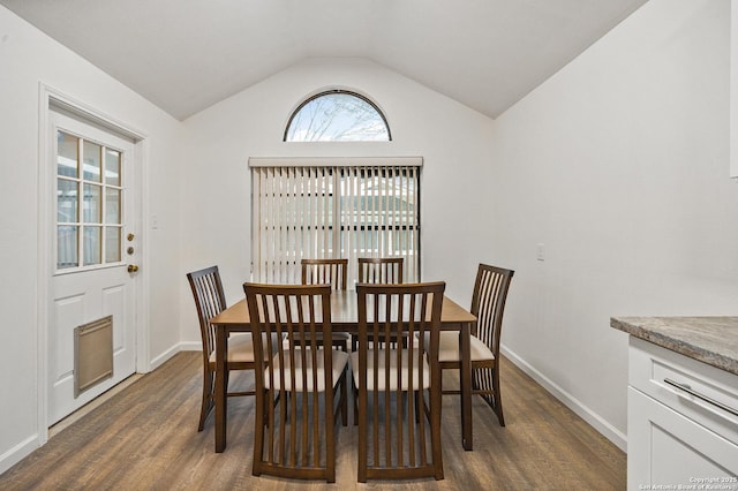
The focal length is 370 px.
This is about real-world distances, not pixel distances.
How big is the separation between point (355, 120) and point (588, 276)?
8.73 feet

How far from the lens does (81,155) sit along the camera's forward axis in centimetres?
243

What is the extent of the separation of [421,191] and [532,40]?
164 centimetres

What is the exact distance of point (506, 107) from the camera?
3.40 metres

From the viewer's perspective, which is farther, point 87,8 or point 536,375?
point 536,375

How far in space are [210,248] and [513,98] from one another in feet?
10.5

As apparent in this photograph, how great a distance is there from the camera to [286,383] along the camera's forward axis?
5.91ft

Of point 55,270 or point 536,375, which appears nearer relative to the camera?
point 55,270

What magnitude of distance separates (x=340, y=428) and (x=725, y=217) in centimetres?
212

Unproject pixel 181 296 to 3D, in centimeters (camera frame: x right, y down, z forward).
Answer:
(-187, 51, 366)

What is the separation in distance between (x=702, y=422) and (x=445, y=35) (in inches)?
111

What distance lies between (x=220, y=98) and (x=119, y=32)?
1359mm

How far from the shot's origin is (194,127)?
12.1ft

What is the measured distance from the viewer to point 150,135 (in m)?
3.11

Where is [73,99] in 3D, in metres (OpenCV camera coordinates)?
(-1.80, -0.89, 2.23)

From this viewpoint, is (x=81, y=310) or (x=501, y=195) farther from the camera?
(x=501, y=195)

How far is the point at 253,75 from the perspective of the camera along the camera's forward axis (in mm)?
3545

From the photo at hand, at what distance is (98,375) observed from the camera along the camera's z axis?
2576 millimetres

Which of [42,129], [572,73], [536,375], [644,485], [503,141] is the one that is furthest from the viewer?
[503,141]

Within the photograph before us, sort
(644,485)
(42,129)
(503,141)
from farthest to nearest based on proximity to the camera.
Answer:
(503,141) > (42,129) > (644,485)

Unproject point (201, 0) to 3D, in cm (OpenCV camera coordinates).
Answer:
(-109, -159, 238)

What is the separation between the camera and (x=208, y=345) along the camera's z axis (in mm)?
2105

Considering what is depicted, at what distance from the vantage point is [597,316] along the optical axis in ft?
7.11
